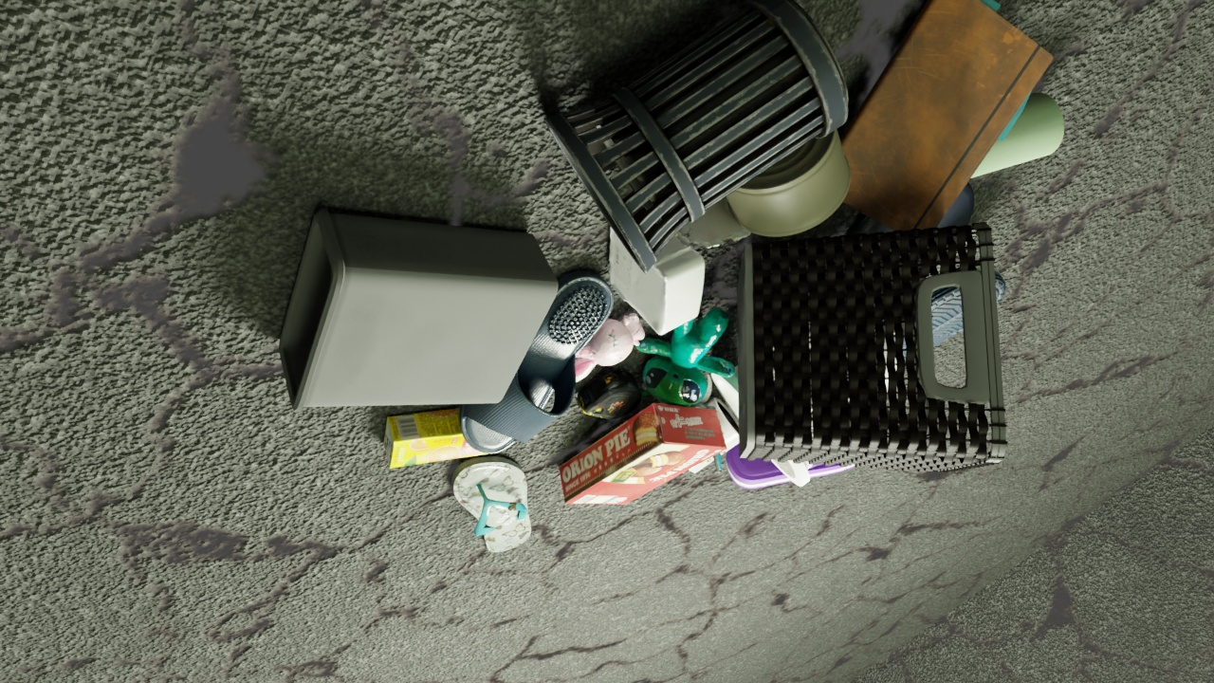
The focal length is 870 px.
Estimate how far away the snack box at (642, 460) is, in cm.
120.1
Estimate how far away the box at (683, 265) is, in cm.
93.9
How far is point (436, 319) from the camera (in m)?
0.816
